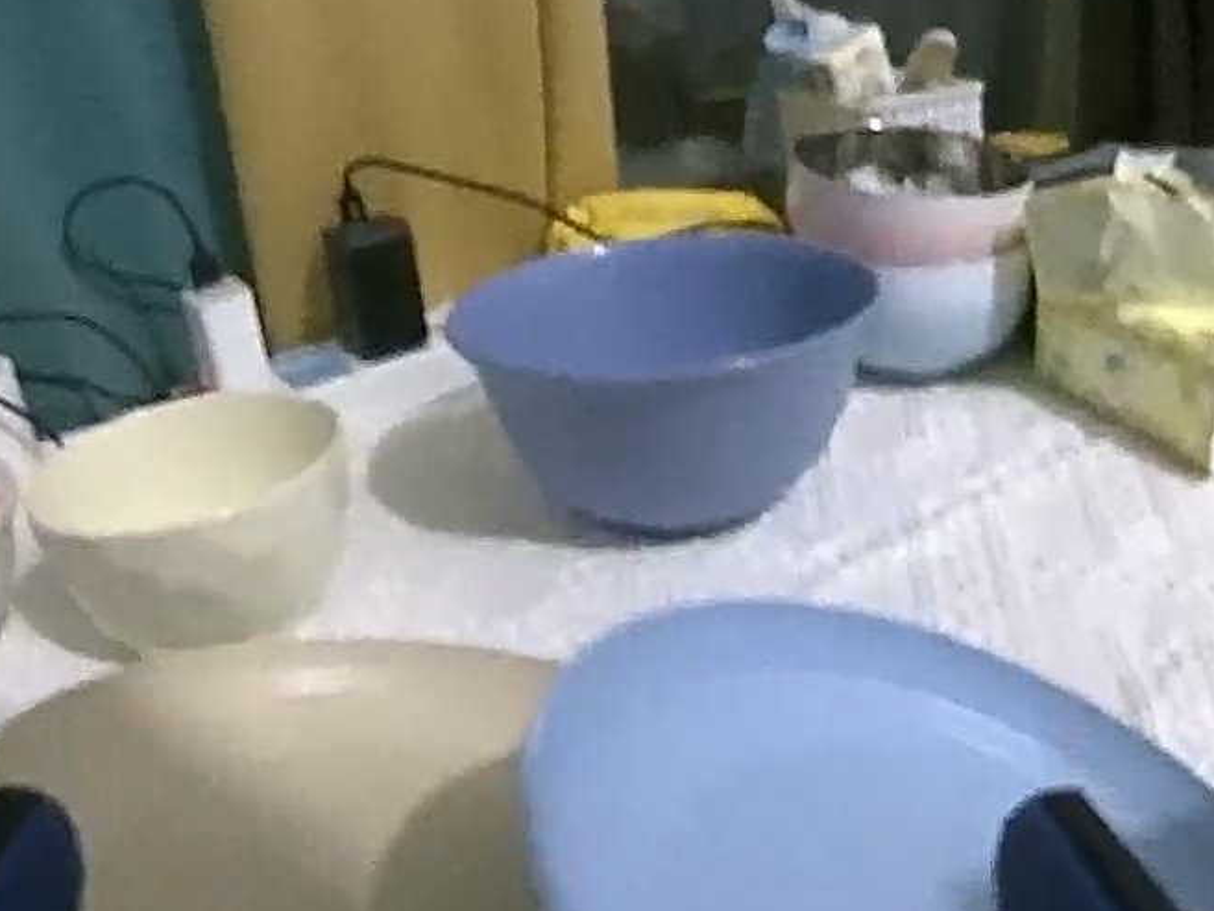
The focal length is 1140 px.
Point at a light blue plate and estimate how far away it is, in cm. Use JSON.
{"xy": [769, 799], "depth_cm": 22.4}
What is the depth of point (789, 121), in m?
0.652
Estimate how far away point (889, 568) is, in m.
0.388
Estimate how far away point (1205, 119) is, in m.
1.015
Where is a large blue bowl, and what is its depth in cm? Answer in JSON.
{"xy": [666, 383], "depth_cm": 35.7}
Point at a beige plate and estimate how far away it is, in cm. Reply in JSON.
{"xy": [307, 849], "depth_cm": 28.0}
